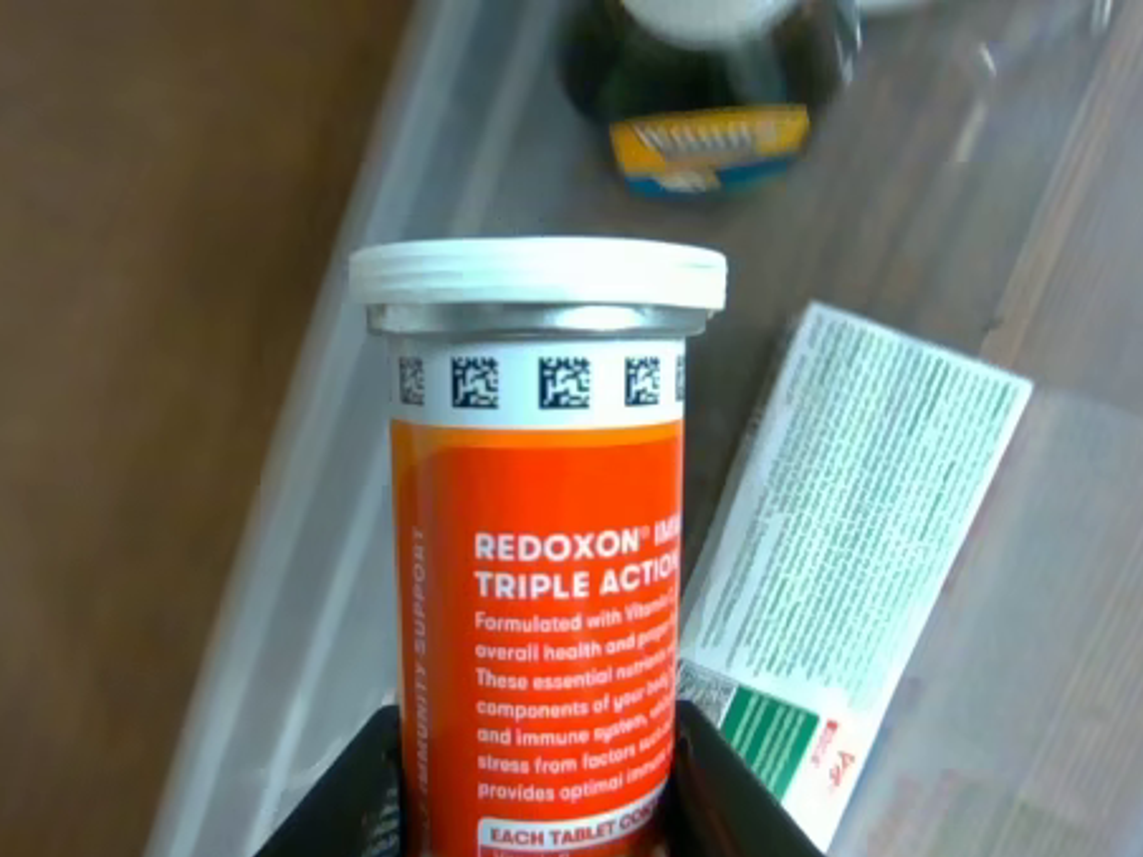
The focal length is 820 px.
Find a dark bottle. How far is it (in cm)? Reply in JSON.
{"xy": [704, 77], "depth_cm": 13.2}
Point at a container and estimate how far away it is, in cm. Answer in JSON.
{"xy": [534, 327], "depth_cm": 6.7}
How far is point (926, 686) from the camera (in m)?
0.211
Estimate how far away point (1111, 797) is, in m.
0.207
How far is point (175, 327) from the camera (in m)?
0.231
